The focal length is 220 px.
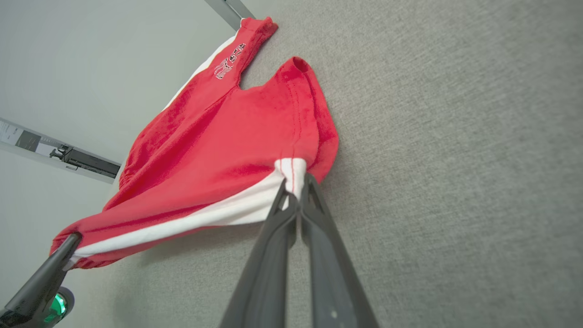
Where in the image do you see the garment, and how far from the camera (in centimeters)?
[237, 136], 21.0 centimeters

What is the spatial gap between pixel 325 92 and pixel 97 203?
109.7cm

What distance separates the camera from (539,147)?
89mm

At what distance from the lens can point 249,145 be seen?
7.47 inches

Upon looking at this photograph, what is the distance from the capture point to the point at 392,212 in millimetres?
118

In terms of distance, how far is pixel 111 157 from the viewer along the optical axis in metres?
1.12

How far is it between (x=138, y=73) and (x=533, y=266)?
1.01m

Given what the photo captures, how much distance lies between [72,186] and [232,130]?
40.04 inches

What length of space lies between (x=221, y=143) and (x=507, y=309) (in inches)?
8.74

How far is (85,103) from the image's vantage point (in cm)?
85.7

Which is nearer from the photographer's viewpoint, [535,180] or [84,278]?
[535,180]

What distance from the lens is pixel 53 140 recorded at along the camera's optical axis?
0.98 metres

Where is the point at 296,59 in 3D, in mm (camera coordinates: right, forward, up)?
(5, 187, 86)

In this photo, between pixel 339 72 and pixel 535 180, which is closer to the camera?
pixel 535 180

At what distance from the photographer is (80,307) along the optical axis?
0.39 meters

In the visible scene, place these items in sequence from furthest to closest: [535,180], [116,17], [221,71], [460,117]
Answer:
[116,17] → [221,71] → [460,117] → [535,180]

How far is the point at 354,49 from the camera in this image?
0.570 feet

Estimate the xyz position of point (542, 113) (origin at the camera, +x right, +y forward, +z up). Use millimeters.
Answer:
(108, 92, 21)
